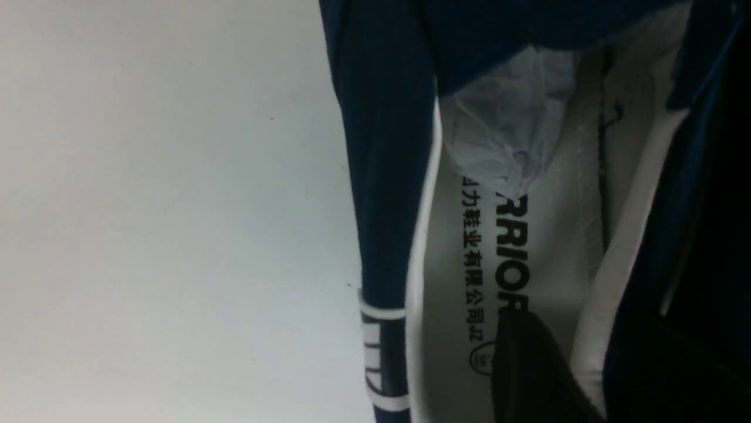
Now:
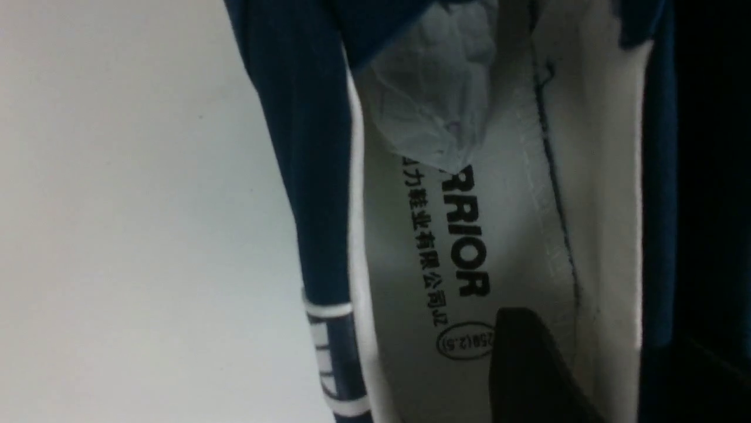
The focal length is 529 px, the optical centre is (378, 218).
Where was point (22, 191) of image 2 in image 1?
[85, 157]
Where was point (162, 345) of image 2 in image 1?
[200, 324]
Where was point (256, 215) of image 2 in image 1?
[311, 207]
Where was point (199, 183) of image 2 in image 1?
[260, 169]
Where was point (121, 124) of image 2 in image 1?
[192, 103]
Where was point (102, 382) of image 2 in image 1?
[135, 354]
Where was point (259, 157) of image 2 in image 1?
[322, 150]
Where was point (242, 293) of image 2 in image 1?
[286, 282]
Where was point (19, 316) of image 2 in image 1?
[63, 279]
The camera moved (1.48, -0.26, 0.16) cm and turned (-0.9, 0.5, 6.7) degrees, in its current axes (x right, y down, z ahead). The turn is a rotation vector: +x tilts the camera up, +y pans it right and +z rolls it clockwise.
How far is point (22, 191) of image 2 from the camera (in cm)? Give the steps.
Same point in image 1: (85, 157)
Lens distortion: small
Without the rotation = (85, 157) rotated by (0.9, -0.5, -6.7) degrees = (73, 183)
Parallax in x = 73 - 22 = 51 px
Pixels from centre = 73 - 378 = -305 px
Depth = (focal length · move right - pixels from centre · move ahead) / parallax = (529 · 1.48 - (-305) · 0.16) / 51 = (782.92 - (-48.8)) / 51 = 831.72 / 51 = 16.3 cm
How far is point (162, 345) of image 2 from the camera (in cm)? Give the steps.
Same point in image 1: (200, 324)
Lens distortion: small
Without the rotation = (200, 324) rotated by (0.9, -0.5, -6.7) degrees = (209, 336)
Parallax in x = 209 - 162 = 47 px
Pixels from centre = 209 - 378 = -169 px
Depth = (focal length · move right - pixels from centre · move ahead) / parallax = (529 · 1.48 - (-169) · 0.16) / 47 = (782.92 - (-27.04)) / 47 = 809.96 / 47 = 17.2 cm
